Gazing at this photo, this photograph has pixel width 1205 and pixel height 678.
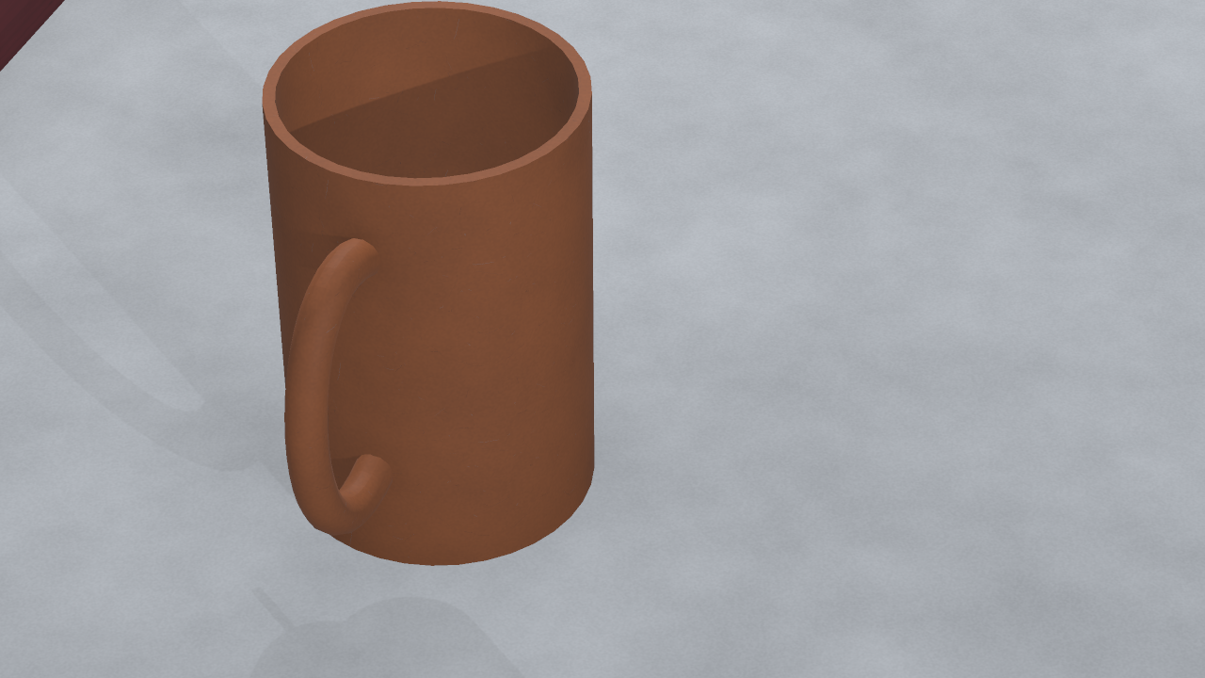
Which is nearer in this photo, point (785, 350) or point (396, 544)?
point (396, 544)

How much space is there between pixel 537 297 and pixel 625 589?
0.264ft

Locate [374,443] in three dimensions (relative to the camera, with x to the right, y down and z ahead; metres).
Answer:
(-0.055, 0.025, 0.780)

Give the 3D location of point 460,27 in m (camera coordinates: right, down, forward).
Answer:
(-0.034, -0.075, 0.791)

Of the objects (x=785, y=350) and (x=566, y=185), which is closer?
(x=566, y=185)

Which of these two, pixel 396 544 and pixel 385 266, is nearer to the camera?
pixel 385 266

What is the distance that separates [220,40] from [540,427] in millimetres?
250

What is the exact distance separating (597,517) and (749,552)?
40 mm

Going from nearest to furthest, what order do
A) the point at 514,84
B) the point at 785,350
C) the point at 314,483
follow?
the point at 314,483 → the point at 514,84 → the point at 785,350

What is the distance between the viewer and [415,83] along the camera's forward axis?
80.1 centimetres

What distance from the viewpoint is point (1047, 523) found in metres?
0.813

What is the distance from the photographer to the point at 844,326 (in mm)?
875

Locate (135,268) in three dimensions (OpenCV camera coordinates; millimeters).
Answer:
(-128, -19, 896)

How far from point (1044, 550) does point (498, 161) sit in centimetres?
16.6

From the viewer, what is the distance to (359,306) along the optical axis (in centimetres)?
75.5

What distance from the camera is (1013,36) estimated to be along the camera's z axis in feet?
3.236

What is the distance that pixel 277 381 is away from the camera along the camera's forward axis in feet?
2.814

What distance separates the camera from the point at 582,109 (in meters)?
0.754

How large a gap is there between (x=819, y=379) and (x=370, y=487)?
5.51 inches

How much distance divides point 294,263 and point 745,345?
15.3 cm

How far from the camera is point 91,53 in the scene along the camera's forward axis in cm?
98.1

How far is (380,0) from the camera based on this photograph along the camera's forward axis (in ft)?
3.292

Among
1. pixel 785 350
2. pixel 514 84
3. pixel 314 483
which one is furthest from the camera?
pixel 785 350
